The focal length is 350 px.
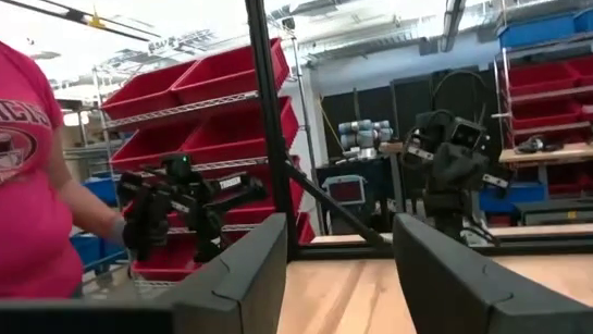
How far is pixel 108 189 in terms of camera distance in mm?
2996

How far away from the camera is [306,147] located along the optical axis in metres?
2.321

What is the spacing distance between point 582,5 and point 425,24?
165.6 centimetres

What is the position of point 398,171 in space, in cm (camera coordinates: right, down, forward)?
(82.7, 3.5, 280.8)

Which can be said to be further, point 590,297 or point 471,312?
point 590,297

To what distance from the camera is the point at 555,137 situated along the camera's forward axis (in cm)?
314.0

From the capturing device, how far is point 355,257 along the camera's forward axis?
0.786 meters

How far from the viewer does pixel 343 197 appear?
2870mm

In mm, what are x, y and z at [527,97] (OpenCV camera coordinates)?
(2175, -656, 3208)

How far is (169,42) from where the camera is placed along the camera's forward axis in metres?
3.593

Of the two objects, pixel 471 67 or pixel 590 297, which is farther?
pixel 471 67

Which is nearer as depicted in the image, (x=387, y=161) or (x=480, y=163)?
(x=480, y=163)

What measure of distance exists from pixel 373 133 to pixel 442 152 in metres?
2.449

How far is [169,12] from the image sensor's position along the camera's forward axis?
3.133 meters

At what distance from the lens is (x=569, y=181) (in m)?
3.105

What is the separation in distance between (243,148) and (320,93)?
3455 mm

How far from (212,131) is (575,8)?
4011 mm

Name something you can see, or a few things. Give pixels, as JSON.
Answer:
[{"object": "pink shirt", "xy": [8, 163]}]
